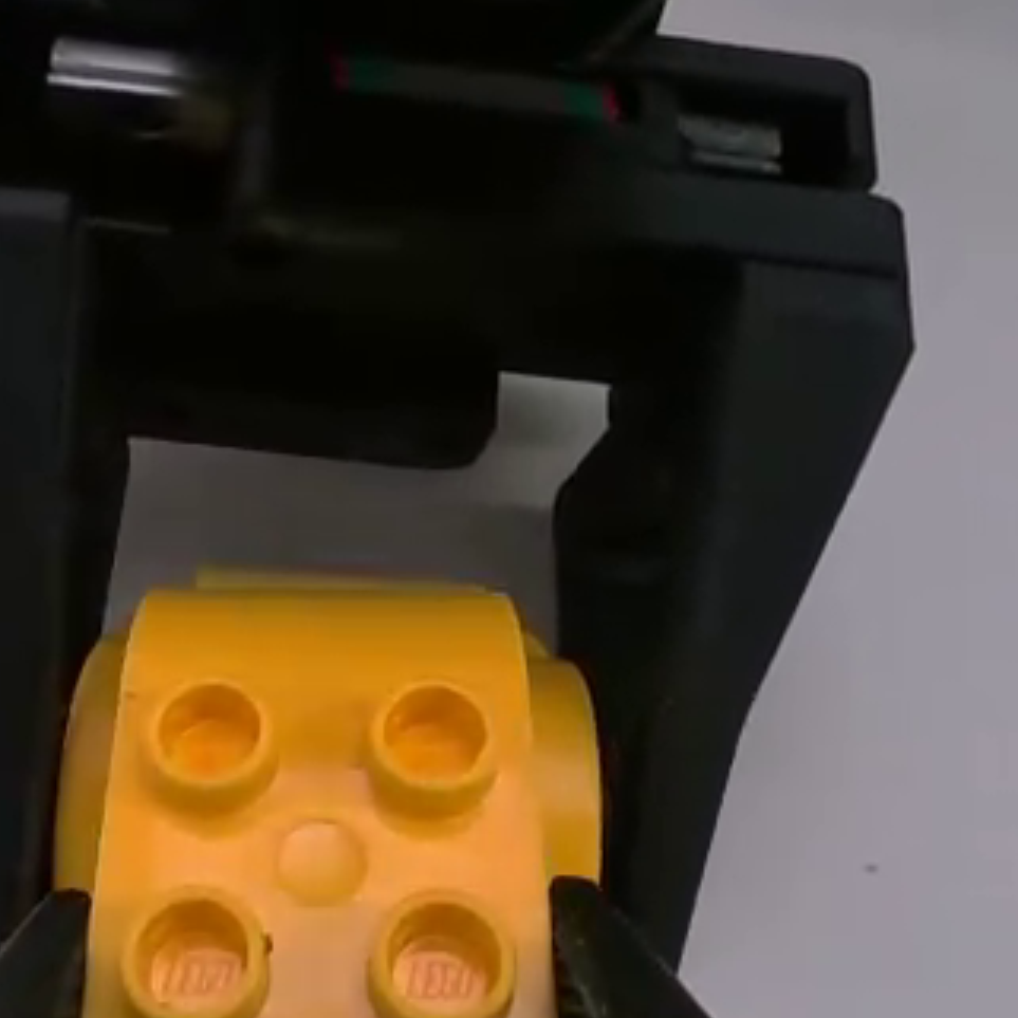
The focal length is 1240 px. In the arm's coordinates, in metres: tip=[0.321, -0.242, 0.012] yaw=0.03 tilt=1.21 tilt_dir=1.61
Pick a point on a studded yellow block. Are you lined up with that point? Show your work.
Studded yellow block: at (321, 864)
Spot straight below the gripper: (331, 956)
Gap right in the image ≈ 0.000 m
Gap up in the image ≈ 0.001 m
Image right, in the arm's axes = (cos(yaw), sin(yaw)) = (cos(0.03), sin(0.03)) = (1.000, 0.030)
Image up, in the arm's axes = (-sin(yaw), cos(yaw)) = (-0.030, 1.000)
Move = gap right × image right + gap up × image up = 0.000 × (1.000, 0.030) + 0.001 × (-0.030, 1.000) = (0.000, 0.001) m
Target = tip + move = (0.321, -0.242) + (0.000, 0.001) = (0.321, -0.241) m
Distance to move = √(0.000² + 0.001²) = 0.001 m
Lined up (within 0.02 m)? 0.001 < 0.02, so yes
